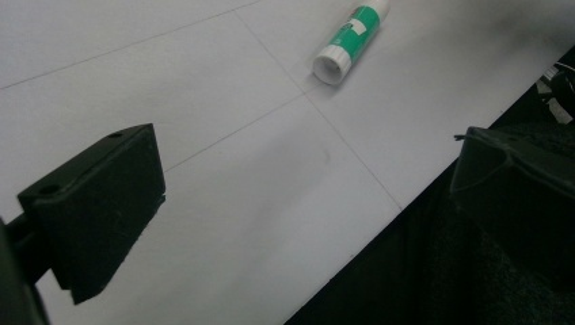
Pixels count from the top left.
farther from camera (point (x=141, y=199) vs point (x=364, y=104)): point (x=364, y=104)
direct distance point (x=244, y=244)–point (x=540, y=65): 0.350 metres
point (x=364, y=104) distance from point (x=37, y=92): 0.213 metres
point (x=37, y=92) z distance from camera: 0.171 metres
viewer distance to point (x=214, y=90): 0.200 metres
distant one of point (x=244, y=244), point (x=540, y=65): point (x=540, y=65)
